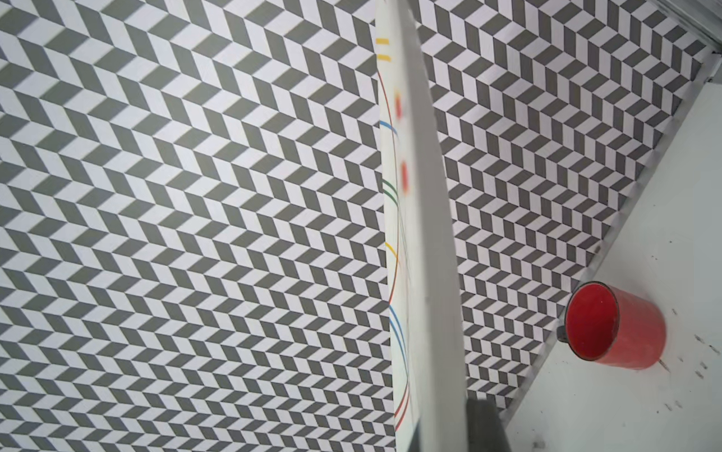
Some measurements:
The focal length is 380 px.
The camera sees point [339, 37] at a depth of 381 mm.
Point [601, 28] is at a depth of 382 mm.
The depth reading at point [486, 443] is 74 mm.
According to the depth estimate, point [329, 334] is 563 mm from the camera.
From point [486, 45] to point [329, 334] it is 414 mm.
